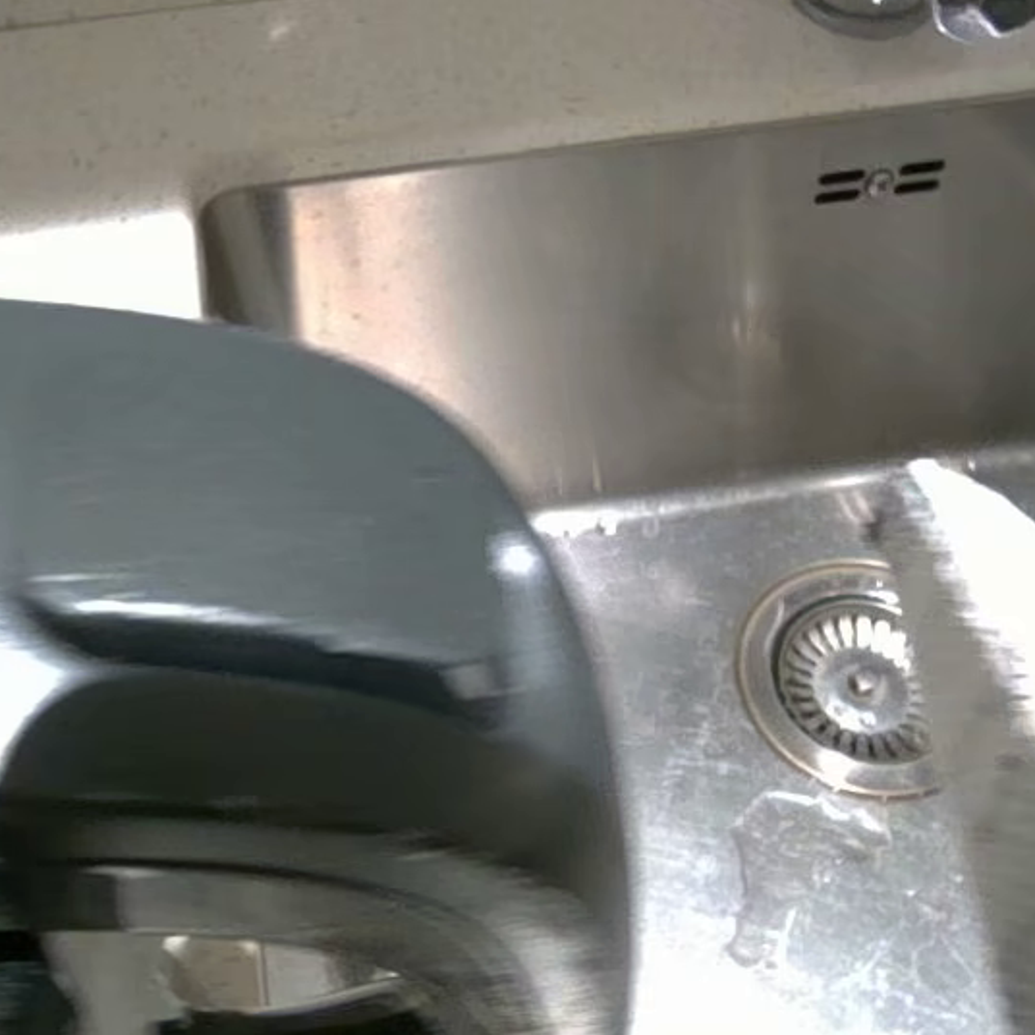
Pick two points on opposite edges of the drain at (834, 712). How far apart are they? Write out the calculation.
Physical size ≈ 10.4 cm
Edges: (806, 572), (851, 790)
Size in the image = √((851 - 806)² + (790 - 572)²) = 223 px
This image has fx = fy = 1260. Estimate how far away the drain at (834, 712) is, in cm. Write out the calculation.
Depth = focal length · physical size / size in the image = 1260 · 10.4 / 223 = 58.8 cm
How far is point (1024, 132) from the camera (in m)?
0.456
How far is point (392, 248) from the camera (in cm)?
45.3
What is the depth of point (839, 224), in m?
0.480
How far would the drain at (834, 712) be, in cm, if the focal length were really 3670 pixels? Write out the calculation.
Depth = focal length · physical size / size in the image = 3670 · 10.4 / 223 = 171.2 cm
